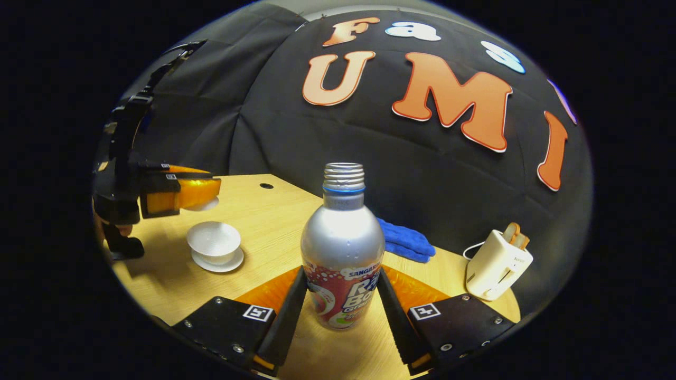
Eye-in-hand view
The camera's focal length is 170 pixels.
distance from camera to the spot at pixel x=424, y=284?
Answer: 3.8in.
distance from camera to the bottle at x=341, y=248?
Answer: 3.6in.
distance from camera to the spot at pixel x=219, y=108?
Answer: 24.0in.
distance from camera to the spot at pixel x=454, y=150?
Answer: 14.4in.
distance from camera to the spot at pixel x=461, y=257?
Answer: 16.9in.
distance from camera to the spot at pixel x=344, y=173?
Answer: 3.8in.
